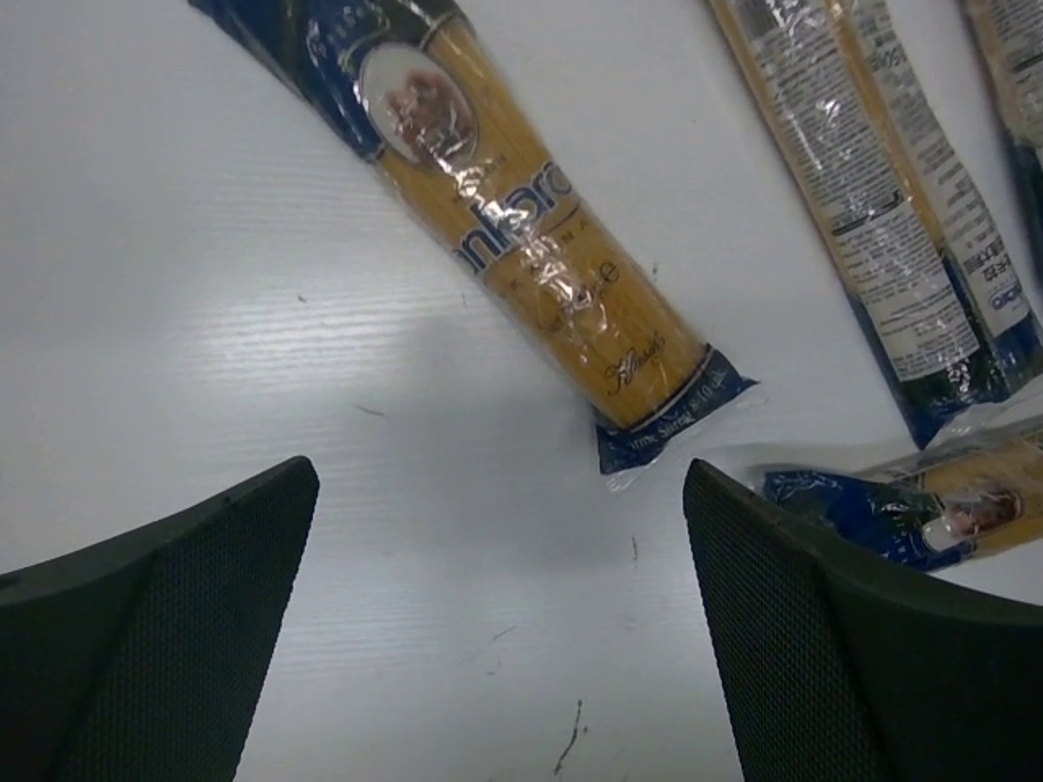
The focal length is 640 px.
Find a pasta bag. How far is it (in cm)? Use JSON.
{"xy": [906, 227], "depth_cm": 29.4}
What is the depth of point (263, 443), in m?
0.29
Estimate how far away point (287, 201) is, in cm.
28.3
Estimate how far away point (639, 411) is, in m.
0.28
